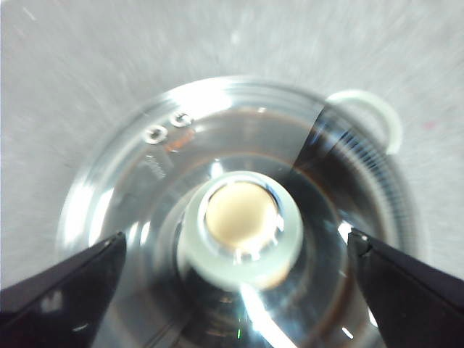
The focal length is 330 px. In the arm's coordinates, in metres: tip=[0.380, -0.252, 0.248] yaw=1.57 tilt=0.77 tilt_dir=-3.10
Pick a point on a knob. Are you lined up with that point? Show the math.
Knob: pixel (239, 231)
Going straight down, the gripper lands at: (241, 259)
Offset right in the picture ~ -0.001 m
Offset up in the picture ~ 0.014 m
Picture right, in the arm's axes = (cos(yaw), sin(yaw)) = (cos(1.57), sin(1.57)) = (0.001, 1.000)
Picture up, in the arm's axes = (-sin(yaw), cos(yaw)) = (-1.000, 0.001)
Move = offset right * picture right + offset up * picture up = -0.001 * (0.001, 1.000) + 0.014 * (-1.000, 0.001) = (-0.014, -0.001) m
Target = tip + move = (0.380, -0.252) + (-0.014, -0.001) = (0.366, -0.253) m
Length of the move = sqrt((-0.014)**2 + (-0.001)**2) = 0.014 m
Lined up (within 0.02 m)? 0.014 < 0.02, so yes
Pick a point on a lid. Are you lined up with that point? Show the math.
Lid: pixel (130, 180)
Going straight down, the gripper lands at: (241, 259)
Offset right in the picture ~ -0.088 m
Offset up in the picture ~ 0.071 m
Picture right, in the arm's axes = (cos(yaw), sin(yaw)) = (cos(1.57), sin(1.57)) = (0.001, 1.000)
Picture up, in the arm's axes = (-sin(yaw), cos(yaw)) = (-1.000, 0.001)
Move = offset right * picture right + offset up * picture up = -0.088 * (0.001, 1.000) + 0.071 * (-1.000, 0.001) = (-0.071, -0.088) m
Target = tip + move = (0.380, -0.252) + (-0.071, -0.088) = (0.309, -0.340) m
Length of the move = sqrt((-0.071)**2 + (-0.088)**2) = 0.113 m
Lined up (within 0.02 m)? 0.113 >= 0.02, so no
